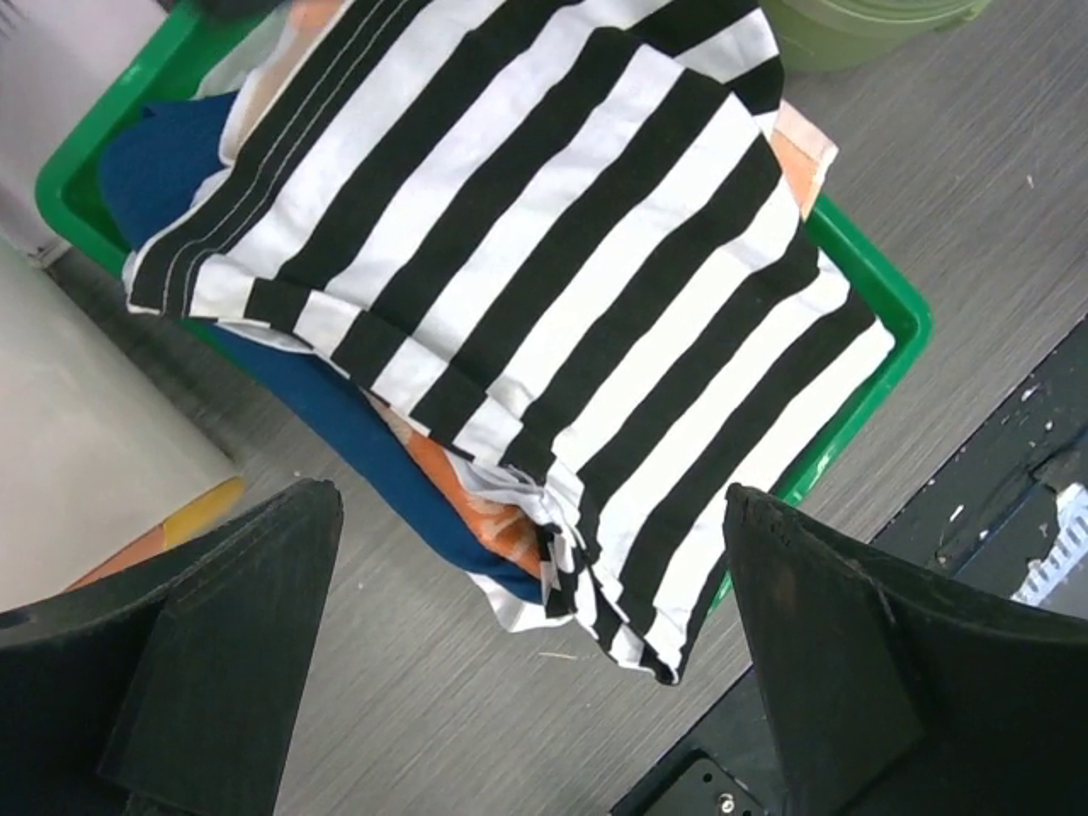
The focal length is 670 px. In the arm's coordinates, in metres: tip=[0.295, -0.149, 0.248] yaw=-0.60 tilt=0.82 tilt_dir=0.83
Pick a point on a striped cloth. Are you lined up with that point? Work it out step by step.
Striped cloth: at (561, 289)
Going straight down, the gripper lands at: (490, 441)
Offset right in the image: about 0.030 m
Offset up in the image: about 0.059 m
Image right, in the arm's axes = (cos(yaw), sin(yaw)) = (cos(-0.60), sin(-0.60)) = (0.825, -0.565)
Image up, in the arm's axes = (-sin(yaw), cos(yaw)) = (0.565, 0.825)
Move = offset right * image right + offset up * image up = 0.030 * (0.825, -0.565) + 0.059 * (0.565, 0.825) = (0.058, 0.032) m
Target = tip + move = (0.295, -0.149) + (0.058, 0.032) = (0.353, -0.117) m
Distance to move = sqrt(0.058^2 + 0.032^2) = 0.066 m
Lined up (within 0.02 m)? 0.066 >= 0.02, so no
